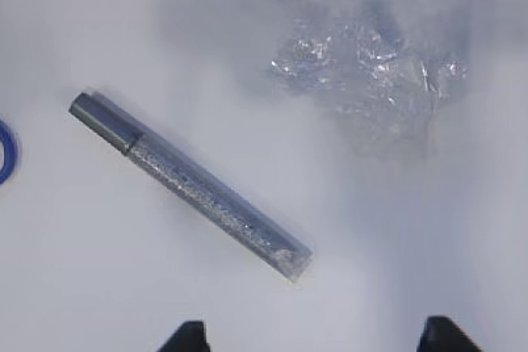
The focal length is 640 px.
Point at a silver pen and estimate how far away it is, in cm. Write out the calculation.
Position in the image: (149, 151)
Opposite edges: (77, 97), (304, 267)
Apparent size = √((304 - 77)² + (267 - 97)²) = 284 px
Actual size ≈ 13.0 cm
Distance from the camera = focal length · actual size / apparent size = 640 · 13.0 / 284 = 29.3 cm
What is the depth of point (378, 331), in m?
0.32
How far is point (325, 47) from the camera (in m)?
0.30
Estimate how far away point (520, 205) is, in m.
0.31
